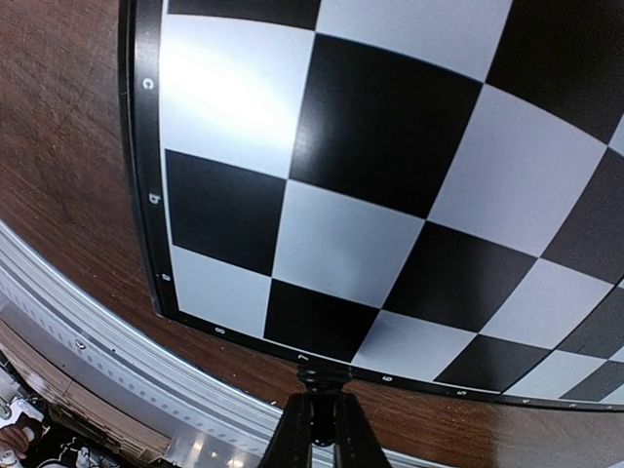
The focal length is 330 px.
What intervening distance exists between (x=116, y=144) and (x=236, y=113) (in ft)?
0.19

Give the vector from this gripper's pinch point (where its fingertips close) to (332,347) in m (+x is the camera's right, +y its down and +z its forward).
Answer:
(0.004, -0.016, 0.012)

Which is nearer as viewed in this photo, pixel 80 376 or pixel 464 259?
pixel 464 259

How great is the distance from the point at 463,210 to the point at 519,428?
185 mm

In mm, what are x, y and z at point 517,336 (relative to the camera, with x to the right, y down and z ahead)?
(61, 32, 85)

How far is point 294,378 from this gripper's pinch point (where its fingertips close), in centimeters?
6.8

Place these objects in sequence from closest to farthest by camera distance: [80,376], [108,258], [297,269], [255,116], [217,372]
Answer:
[255,116] < [297,269] < [108,258] < [217,372] < [80,376]

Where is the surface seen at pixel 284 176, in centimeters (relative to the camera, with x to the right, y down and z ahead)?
(-0.7, -1.2, 7.1)

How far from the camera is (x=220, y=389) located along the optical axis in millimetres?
185

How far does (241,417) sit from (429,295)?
0.629 feet

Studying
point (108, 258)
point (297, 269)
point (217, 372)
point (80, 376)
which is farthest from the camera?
point (80, 376)

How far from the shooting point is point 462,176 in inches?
2.43

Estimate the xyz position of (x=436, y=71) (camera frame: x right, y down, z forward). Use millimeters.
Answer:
(21, -28, 51)

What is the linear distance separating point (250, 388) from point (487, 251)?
0.519 ft

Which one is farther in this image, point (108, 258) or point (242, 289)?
point (108, 258)

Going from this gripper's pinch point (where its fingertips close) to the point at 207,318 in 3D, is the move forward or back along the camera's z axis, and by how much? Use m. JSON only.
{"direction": "forward", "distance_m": 0.018}

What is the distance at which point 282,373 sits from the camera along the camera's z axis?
0.16 meters

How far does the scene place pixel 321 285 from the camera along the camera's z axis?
88mm

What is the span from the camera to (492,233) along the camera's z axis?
67mm

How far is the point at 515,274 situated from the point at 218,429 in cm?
26.2

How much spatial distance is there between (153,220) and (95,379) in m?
0.30

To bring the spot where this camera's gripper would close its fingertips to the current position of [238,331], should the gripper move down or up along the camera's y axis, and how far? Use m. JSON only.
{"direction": "up", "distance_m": 0.019}

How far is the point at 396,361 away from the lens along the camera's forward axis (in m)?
0.10

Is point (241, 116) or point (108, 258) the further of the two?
point (108, 258)

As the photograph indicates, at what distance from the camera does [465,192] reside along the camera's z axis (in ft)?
0.21

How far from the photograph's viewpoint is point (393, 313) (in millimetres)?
89

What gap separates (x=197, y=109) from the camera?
6.5cm
